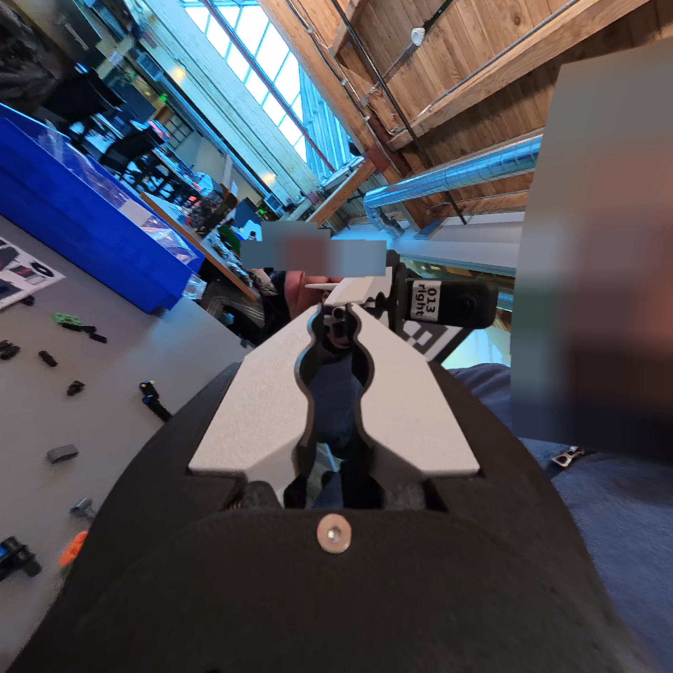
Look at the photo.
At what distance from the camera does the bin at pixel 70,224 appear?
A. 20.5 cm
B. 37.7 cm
B. 37.7 cm
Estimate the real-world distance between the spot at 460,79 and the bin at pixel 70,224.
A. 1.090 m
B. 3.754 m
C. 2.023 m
B. 3.754 m
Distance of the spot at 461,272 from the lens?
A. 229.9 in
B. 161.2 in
B. 161.2 in
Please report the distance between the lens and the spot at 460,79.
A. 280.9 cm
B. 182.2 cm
A. 280.9 cm
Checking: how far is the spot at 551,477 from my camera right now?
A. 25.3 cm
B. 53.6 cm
A. 25.3 cm
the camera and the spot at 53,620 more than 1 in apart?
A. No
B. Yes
B. Yes
